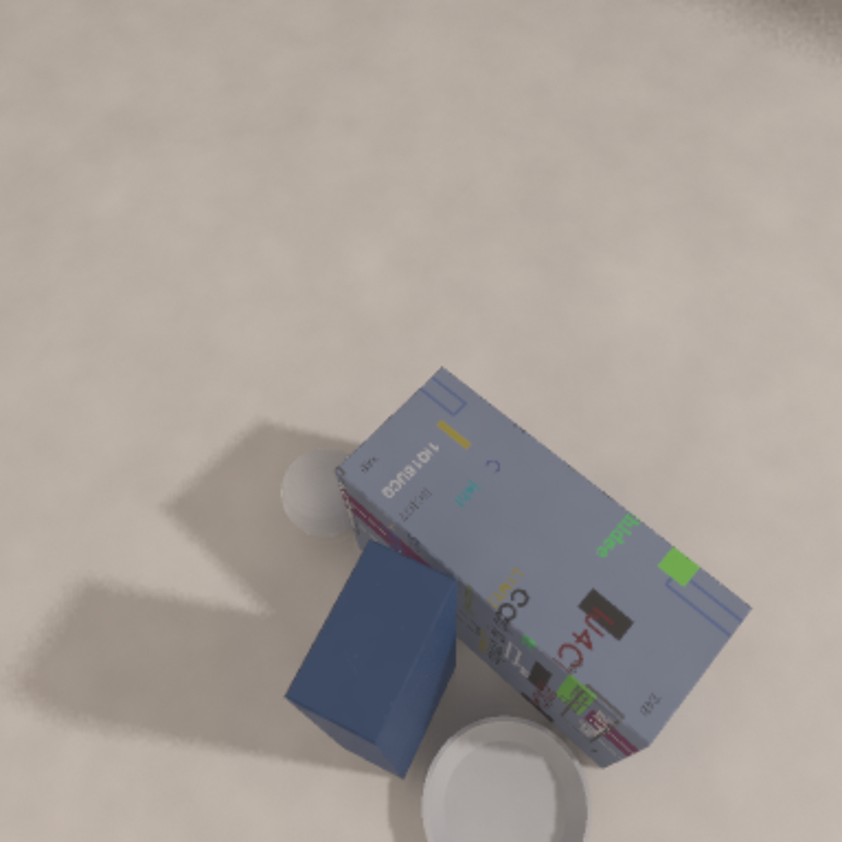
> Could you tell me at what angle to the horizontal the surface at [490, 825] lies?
about 0°
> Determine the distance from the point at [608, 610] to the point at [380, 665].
about 4 inches
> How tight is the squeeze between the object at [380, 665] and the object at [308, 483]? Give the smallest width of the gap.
about 2 inches
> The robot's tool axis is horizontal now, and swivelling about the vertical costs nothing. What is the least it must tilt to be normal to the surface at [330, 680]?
about 90°
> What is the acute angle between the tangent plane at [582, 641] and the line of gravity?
about 90°
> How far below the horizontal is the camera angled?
about 63°
